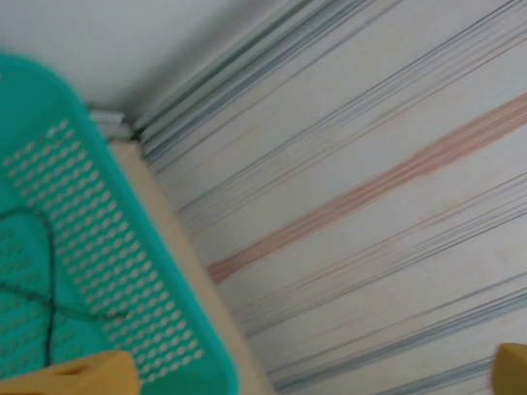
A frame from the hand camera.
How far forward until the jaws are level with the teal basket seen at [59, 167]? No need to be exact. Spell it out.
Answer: Ten inches.
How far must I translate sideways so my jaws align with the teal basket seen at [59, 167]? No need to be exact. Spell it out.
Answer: Nine inches left.
